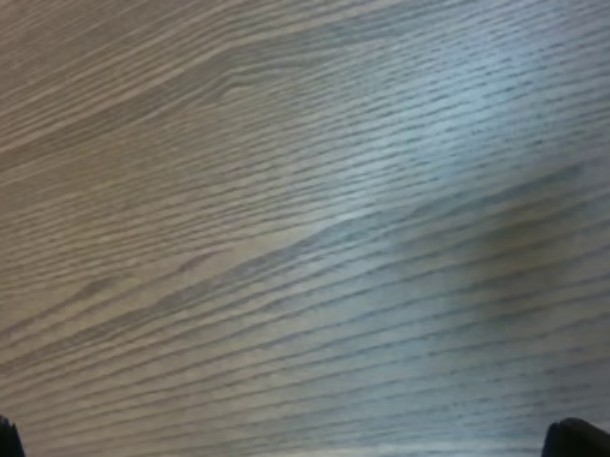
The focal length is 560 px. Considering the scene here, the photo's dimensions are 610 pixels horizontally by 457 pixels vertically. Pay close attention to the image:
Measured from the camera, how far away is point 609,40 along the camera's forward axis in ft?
0.796

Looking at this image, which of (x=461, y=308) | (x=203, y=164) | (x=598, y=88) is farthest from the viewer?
(x=203, y=164)

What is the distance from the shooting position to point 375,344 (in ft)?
0.945

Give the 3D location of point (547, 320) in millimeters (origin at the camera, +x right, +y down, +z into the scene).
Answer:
(112, 43, 262)

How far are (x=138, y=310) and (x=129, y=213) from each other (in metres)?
0.058

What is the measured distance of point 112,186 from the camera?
1.063 feet

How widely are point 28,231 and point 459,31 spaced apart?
27.7 centimetres

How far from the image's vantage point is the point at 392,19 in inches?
10.55

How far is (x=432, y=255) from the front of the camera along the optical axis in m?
0.274

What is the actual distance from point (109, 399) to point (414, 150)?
0.239 meters

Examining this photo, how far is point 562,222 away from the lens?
0.839 feet

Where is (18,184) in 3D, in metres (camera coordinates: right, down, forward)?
(-0.182, -0.028, 0.345)

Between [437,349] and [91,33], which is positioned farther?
[91,33]

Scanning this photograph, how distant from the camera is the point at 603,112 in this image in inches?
9.69

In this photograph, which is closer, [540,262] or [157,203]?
[540,262]

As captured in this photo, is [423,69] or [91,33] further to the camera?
[91,33]

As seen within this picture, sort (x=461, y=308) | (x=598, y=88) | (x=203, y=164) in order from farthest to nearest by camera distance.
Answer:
(x=203, y=164) → (x=461, y=308) → (x=598, y=88)

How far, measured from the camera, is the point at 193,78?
30.1 cm

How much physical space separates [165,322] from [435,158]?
178mm

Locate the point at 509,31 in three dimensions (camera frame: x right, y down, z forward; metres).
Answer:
(0.091, -0.087, 0.254)

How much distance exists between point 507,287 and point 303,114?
0.131 metres

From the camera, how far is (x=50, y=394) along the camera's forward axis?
357 millimetres

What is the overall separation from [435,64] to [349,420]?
0.185 meters
